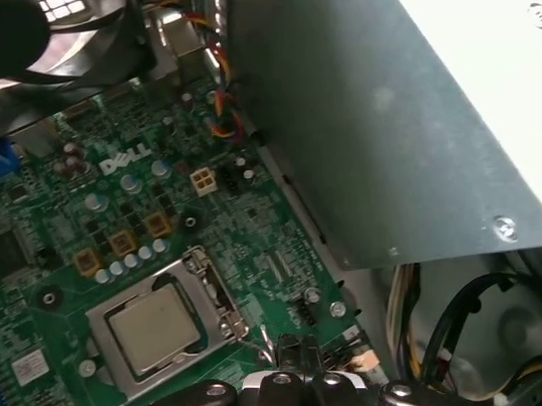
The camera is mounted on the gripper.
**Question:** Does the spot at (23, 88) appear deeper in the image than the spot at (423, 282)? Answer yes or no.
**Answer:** No

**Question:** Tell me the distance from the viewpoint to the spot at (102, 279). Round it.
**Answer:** Close to 0.19 m.

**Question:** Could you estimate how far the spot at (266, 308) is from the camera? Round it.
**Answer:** Depth: 0.20 m.

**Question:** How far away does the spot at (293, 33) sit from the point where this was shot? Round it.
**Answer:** Roughly 0.13 m from the viewpoint.

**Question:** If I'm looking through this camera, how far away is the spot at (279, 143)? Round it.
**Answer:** Its depth is about 0.21 m.

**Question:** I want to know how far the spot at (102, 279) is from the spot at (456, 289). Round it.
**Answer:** I get 0.19 m.

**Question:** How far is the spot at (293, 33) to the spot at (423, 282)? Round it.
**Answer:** Roughly 0.16 m in a straight line.

